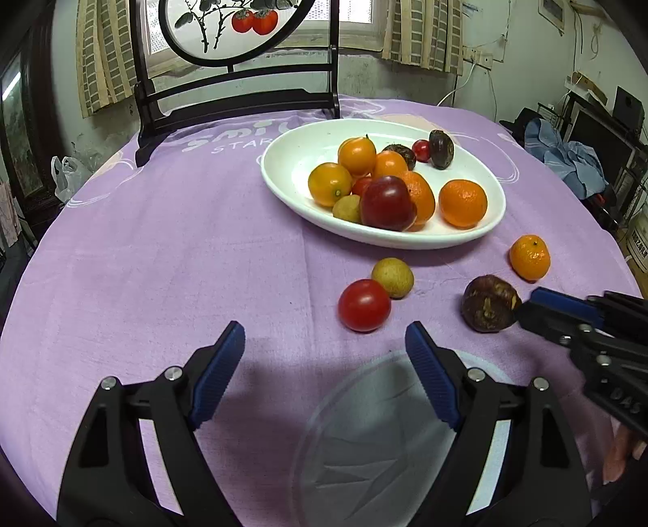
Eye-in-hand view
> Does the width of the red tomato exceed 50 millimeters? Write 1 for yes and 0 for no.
0
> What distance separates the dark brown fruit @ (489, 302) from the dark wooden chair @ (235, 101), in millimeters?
443 millimeters.
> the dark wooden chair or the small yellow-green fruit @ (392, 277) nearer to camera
The small yellow-green fruit.
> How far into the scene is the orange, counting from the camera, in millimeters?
158 millimeters.
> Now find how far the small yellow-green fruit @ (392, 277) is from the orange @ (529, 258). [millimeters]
134 millimeters.
